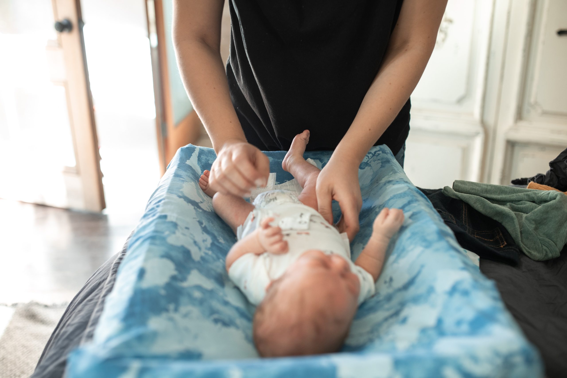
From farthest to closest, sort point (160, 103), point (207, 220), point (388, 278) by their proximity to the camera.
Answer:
point (160, 103) → point (207, 220) → point (388, 278)

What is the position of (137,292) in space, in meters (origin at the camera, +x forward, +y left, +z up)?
(0.52, 0.18, -0.13)

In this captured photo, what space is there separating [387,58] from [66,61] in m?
1.95

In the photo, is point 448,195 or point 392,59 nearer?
point 392,59

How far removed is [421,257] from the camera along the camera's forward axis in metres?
0.62

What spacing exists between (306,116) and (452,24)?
152cm

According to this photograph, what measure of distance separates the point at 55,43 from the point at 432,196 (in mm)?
2132

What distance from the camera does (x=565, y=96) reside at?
2020 mm

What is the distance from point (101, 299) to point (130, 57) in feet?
9.53

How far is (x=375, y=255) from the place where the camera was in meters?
0.73

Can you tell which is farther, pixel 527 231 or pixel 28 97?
pixel 28 97

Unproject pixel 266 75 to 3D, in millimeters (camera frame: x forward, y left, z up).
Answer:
(913, 38, 248)

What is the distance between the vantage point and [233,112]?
89cm

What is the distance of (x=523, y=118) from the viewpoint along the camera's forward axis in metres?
2.14

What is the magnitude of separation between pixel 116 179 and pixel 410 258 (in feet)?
9.03

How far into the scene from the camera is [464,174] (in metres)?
2.37

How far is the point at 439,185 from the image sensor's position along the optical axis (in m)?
2.42

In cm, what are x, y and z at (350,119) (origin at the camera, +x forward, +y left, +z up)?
(97, -16, 16)

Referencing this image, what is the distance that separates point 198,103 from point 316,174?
0.31 m

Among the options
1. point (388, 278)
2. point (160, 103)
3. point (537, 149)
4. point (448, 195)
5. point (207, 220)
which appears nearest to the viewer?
point (388, 278)

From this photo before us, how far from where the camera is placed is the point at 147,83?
10.7 feet

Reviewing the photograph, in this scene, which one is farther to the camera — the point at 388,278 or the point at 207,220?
the point at 207,220

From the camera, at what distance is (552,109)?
6.76 feet
